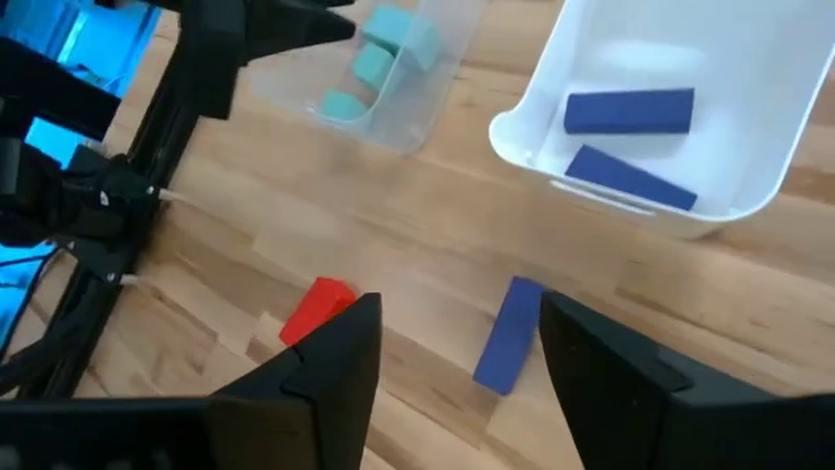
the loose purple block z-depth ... 277 mm
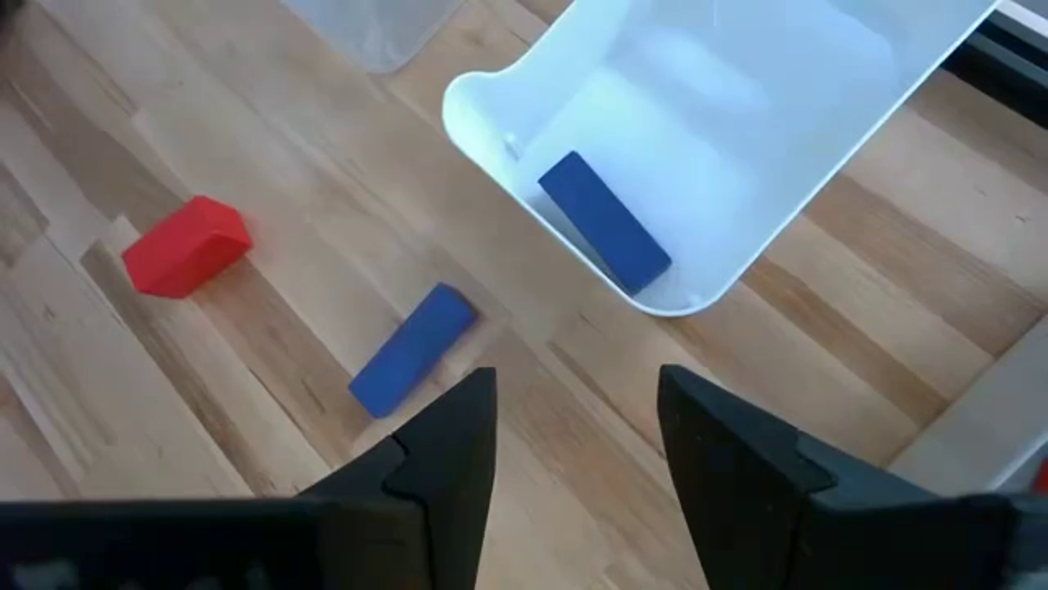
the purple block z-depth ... 261 mm
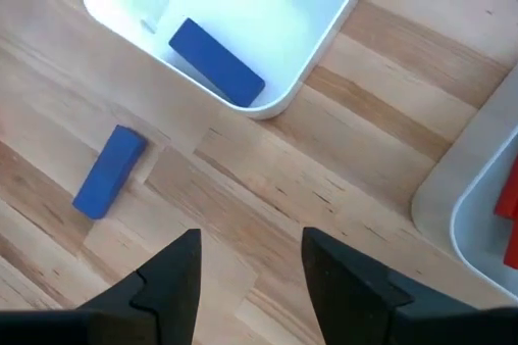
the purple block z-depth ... 239 mm
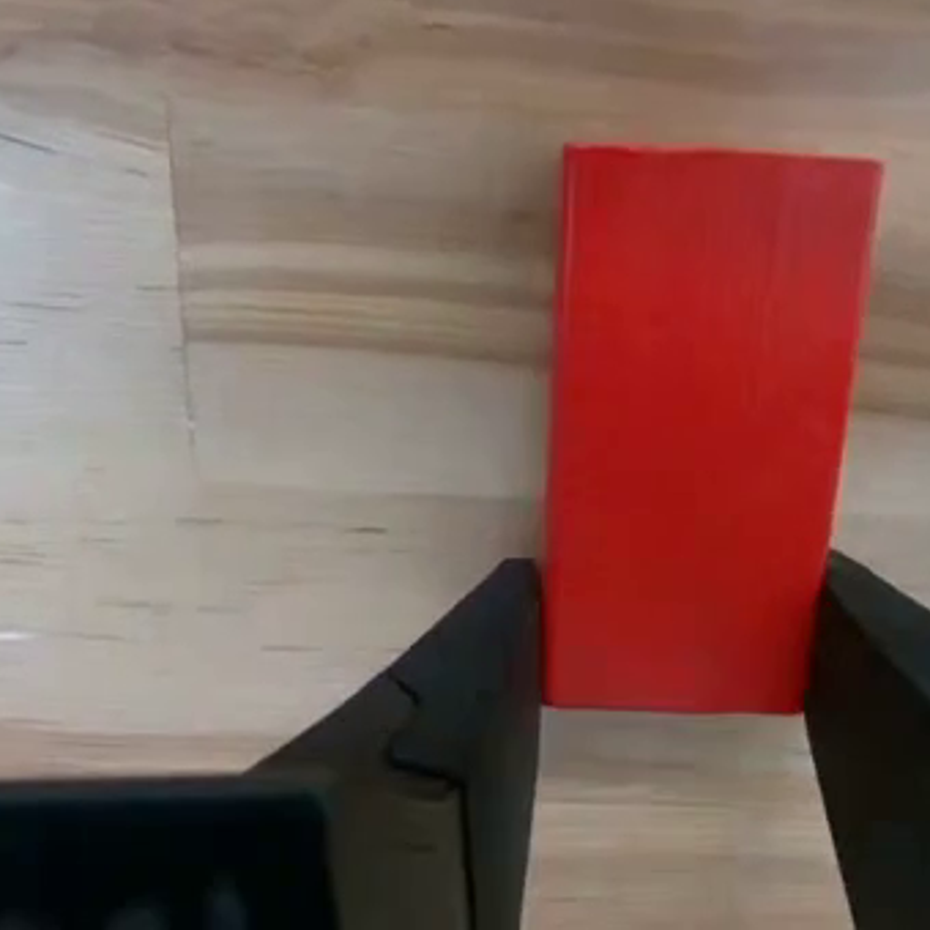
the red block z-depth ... 89 mm
